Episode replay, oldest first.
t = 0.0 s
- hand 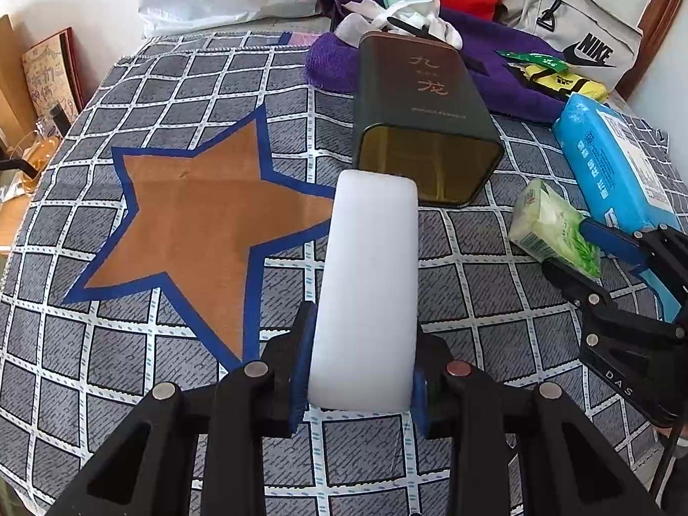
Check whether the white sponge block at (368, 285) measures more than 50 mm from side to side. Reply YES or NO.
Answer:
NO
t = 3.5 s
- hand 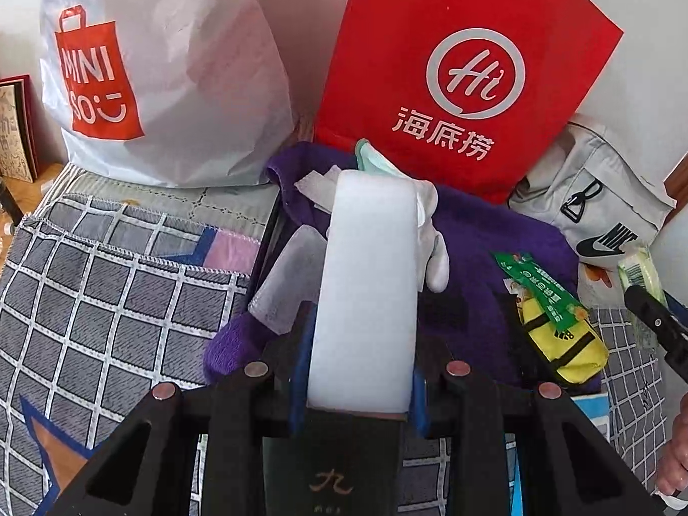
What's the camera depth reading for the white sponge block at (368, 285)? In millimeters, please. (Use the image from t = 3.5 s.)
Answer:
I'd say 90 mm.
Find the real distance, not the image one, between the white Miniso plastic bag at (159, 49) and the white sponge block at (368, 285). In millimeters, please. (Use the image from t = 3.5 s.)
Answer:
Somewhere around 161 mm.
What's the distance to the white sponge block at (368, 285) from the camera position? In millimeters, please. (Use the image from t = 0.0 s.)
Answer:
I'd say 91 mm.
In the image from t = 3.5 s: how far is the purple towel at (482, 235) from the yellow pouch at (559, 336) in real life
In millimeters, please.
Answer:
Around 140 mm.
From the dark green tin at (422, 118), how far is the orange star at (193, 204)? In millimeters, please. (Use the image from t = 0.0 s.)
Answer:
My estimate is 140 mm.
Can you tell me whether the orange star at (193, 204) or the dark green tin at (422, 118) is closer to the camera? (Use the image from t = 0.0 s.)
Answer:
The dark green tin sits closer.
